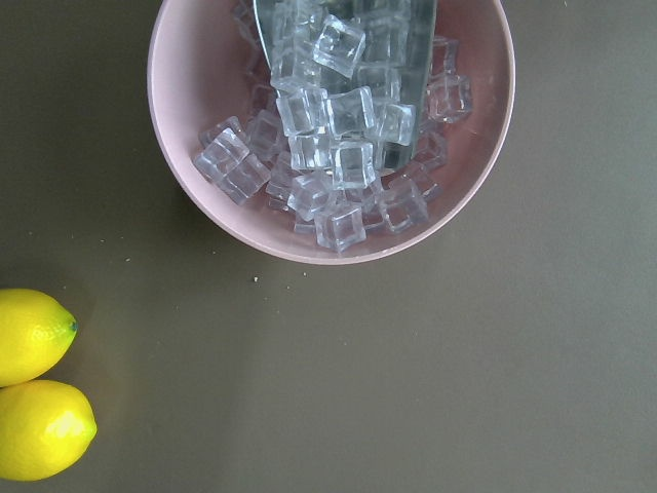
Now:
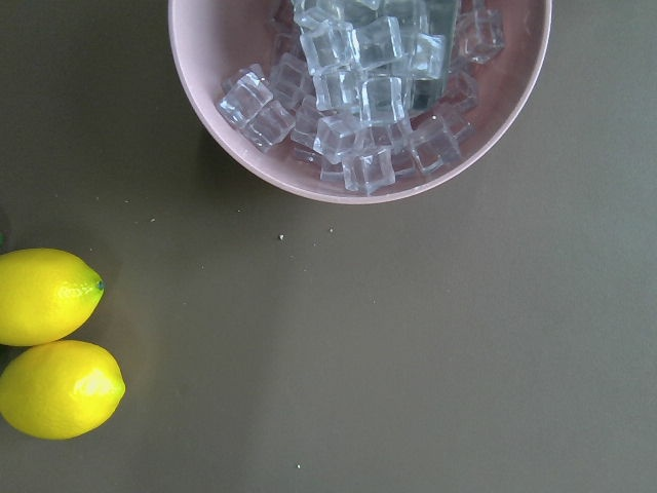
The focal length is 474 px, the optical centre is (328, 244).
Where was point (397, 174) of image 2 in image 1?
[368, 228]
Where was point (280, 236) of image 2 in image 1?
[255, 279]
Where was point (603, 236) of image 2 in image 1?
[563, 285]
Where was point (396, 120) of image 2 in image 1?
[367, 183]
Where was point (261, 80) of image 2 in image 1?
[237, 133]
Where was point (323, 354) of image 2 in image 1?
[295, 394]
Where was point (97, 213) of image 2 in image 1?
[71, 251]
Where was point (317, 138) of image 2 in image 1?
[291, 193]
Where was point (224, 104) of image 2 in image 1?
[200, 159]
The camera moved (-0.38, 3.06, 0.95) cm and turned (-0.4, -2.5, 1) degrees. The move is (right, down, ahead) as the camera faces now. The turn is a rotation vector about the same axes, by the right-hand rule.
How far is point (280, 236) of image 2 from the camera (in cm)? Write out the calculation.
Match in image 1: (255, 279)
Lens distortion: small
Without the rotation = (255, 279) rotated by (0.4, 2.5, -1) degrees = (277, 277)
Parallax in y = 277 − 236 = 41 px
Pixels from centre = 277 − 244 = 33 px
Depth = (focal length × move down − pixels from centre × move ahead) / parallax = (474 × 3.06 − 33 × 0.95) / 41 = (1450.44 − 31.35) / 41 = 1419.09 / 41 = 34.6 cm
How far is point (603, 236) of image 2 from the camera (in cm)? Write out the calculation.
Match in image 1: (563, 285)
Lens distortion: small
Without the rotation = (563, 285) rotated by (0.4, 2.5, -1) degrees = (590, 278)
Parallax in y = 278 − 236 = 42 px
Pixels from centre = 278 − 244 = 34 px
Depth = (focal length × move down − pixels from centre × move ahead) / parallax = (474 × 3.06 − 34 × 0.95) / 42 = (1450.44 − 32.3) / 42 = 1418.14 / 42 = 33.8 cm
